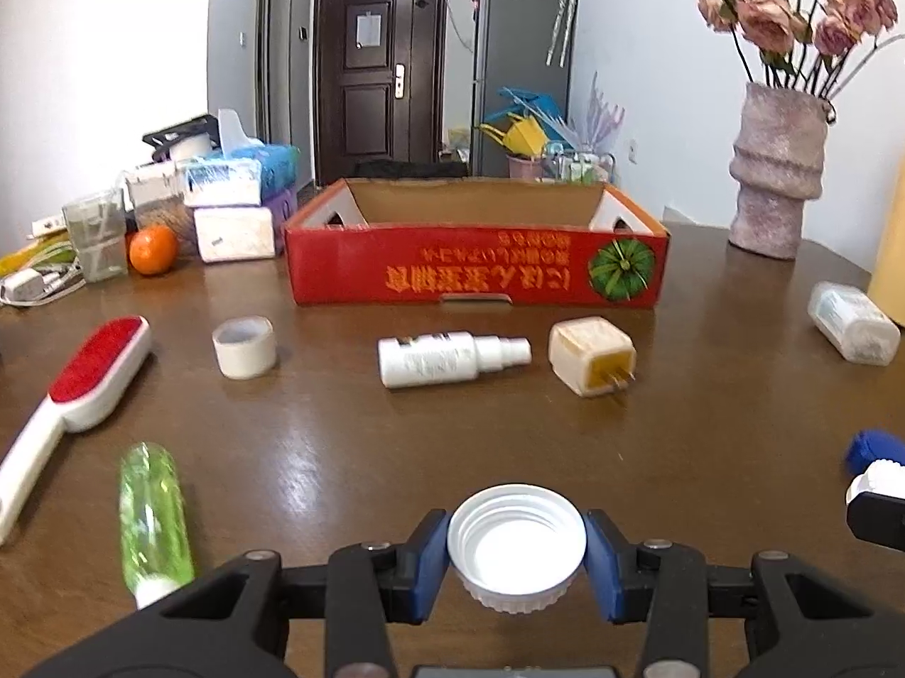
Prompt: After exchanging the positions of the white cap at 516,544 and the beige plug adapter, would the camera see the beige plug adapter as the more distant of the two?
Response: no

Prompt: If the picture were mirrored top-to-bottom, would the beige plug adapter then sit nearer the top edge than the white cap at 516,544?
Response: no

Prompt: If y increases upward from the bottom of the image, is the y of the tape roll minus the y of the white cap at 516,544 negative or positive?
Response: positive

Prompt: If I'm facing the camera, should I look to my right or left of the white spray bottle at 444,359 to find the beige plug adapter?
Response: left

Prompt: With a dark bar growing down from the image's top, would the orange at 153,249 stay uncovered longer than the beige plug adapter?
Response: no

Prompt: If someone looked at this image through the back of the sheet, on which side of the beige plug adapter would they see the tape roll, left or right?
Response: right

